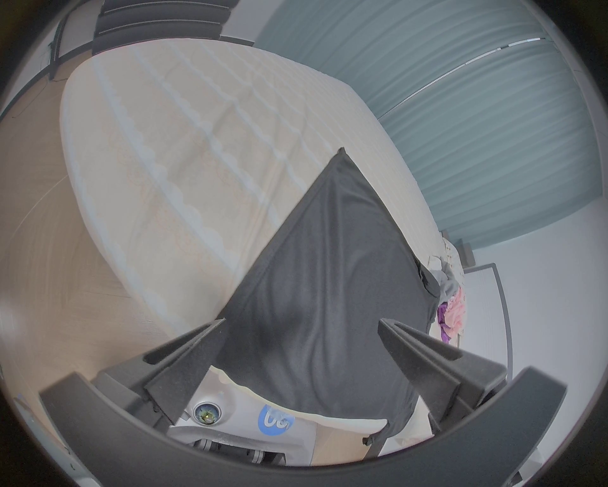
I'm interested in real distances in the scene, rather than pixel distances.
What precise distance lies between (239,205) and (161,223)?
7.9 centimetres

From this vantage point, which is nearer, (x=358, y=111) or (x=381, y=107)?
(x=358, y=111)

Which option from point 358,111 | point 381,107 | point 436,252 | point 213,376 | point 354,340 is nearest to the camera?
point 213,376

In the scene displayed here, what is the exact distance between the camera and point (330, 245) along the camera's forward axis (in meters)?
0.23

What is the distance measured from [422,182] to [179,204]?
1804 millimetres

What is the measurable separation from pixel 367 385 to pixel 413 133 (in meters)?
1.69

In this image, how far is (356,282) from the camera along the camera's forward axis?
9.70 inches

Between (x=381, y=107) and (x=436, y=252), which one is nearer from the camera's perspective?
(x=436, y=252)

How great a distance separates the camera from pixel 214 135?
0.535ft

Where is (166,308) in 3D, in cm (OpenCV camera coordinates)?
(-11.3, 5.4, 10.5)

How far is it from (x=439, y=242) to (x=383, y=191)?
37.27 inches

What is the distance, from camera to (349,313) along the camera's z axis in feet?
0.71

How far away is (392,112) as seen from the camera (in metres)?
1.06

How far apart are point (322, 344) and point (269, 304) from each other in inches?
3.34

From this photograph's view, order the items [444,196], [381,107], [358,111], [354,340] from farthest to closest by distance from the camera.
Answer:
[444,196] → [381,107] → [358,111] → [354,340]

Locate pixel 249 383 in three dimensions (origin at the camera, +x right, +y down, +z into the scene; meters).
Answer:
(-0.051, 0.131, 0.121)

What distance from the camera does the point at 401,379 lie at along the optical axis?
264 mm

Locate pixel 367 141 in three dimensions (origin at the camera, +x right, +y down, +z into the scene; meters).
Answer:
(0.240, -0.382, 0.531)

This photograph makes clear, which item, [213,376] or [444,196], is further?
[444,196]

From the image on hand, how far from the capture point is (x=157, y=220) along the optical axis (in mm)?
111

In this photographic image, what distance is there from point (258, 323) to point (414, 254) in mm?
508

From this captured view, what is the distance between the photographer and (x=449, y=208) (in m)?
1.30

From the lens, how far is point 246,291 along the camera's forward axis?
14.5 centimetres
